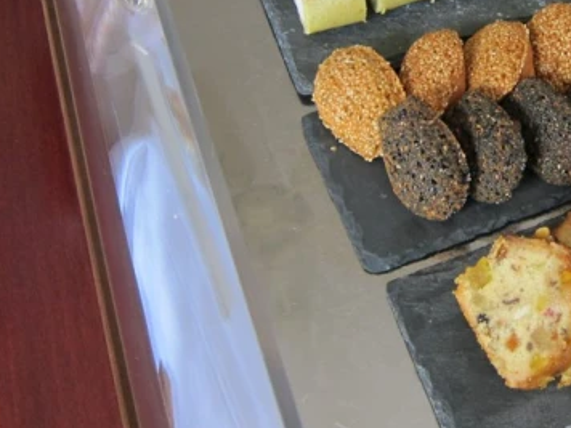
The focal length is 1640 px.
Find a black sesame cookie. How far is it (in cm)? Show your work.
Location: (424, 161)
Opposite edges: (400, 104), (448, 217)
Size in the image = sqrt((448 - 400)**2 + (217 - 104)**2) = 123 px
True size ~ 5.0 cm
Depth = focal length * true size / size in the image = 1640 * 5.0 / 123 = 66.7 cm
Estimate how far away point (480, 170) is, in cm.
68.2
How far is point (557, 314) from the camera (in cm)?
61.8
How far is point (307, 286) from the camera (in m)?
0.667
